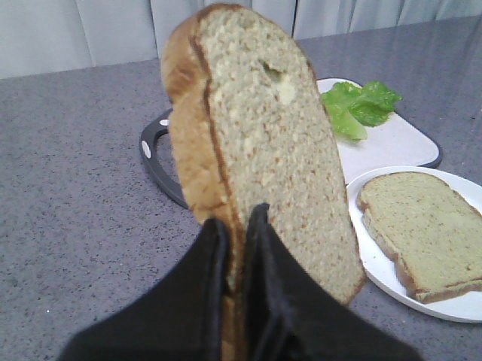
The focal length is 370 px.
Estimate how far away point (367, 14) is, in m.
0.81
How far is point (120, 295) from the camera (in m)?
0.32
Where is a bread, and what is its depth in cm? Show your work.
Pixel: (420, 222)
Edges: (393, 173), (468, 291)
Size in pixels = sqrt((468 - 393)**2 + (291 - 173)**2) = 140 px
Actual size ~ 13.7 cm
Depth = focal length * actual size / size in pixels = 370 * 13.7 / 140 = 36.2 cm
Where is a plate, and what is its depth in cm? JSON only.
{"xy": [462, 308], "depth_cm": 30.2}
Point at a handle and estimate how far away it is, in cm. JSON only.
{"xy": [156, 129], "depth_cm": 49.2}
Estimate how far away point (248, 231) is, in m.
0.12
